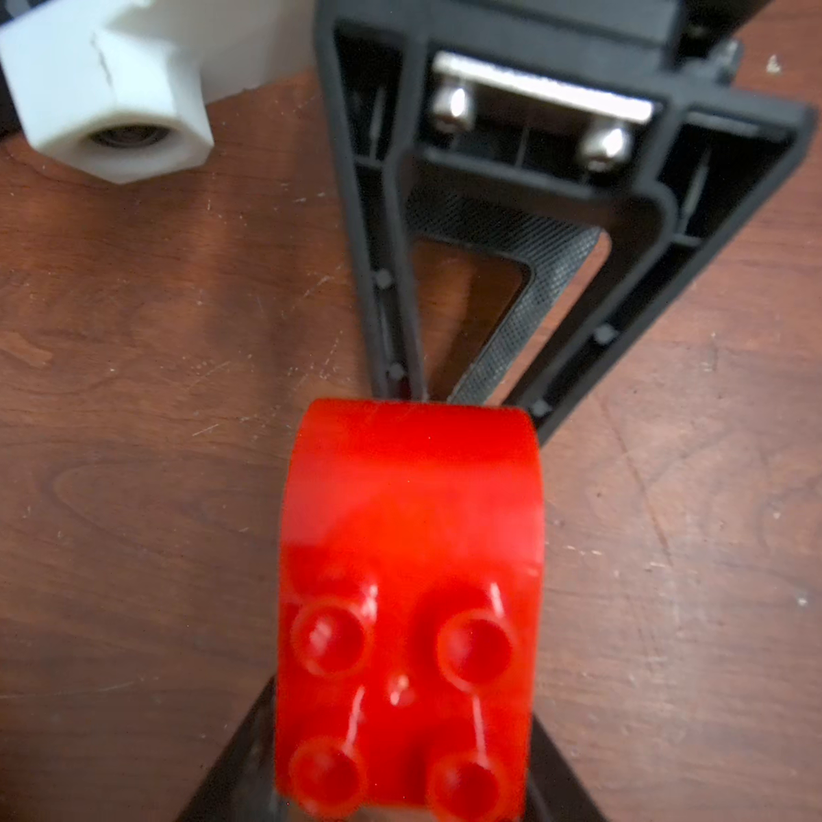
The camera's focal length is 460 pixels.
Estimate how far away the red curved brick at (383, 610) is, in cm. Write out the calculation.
True size ≈ 3.7 cm
Endpoints: (278, 606), (539, 616)
Size in the image = √((539 - 278)² + (616 - 606)²) = 261 px
Depth = focal length × true size / size in the image = 460 × 3.7 / 261 = 6.5 cm
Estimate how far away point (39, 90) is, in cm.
8.7
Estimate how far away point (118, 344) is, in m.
0.18
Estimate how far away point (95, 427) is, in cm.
17.7
